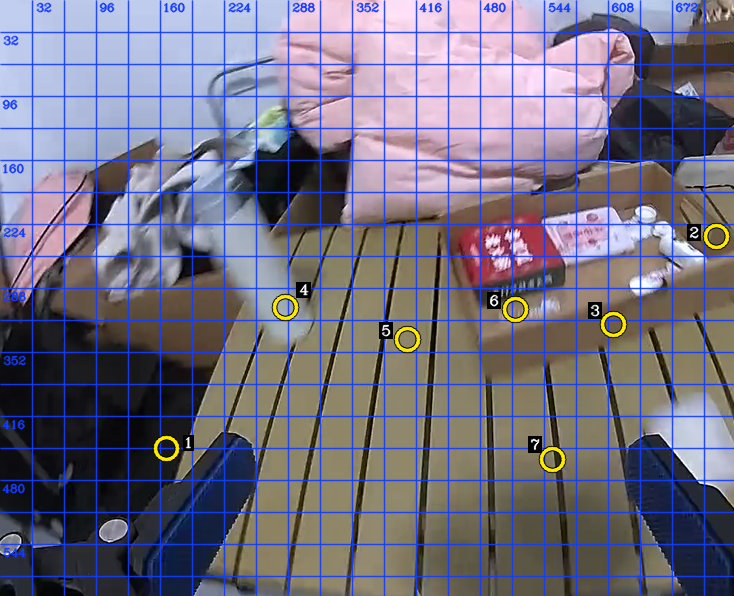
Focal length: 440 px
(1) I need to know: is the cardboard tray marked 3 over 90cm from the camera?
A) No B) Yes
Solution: A
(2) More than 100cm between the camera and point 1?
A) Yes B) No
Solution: B
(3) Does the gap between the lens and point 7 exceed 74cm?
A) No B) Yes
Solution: A
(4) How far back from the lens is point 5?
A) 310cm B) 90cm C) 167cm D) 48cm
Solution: D
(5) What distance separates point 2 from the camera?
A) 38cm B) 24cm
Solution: A
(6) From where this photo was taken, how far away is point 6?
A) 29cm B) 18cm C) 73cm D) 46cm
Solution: D
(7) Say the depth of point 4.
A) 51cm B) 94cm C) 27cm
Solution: A
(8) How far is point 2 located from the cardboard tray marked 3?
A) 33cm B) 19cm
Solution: B
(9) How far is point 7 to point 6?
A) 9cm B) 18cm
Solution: B
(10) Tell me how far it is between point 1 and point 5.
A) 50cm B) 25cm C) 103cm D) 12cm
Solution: A
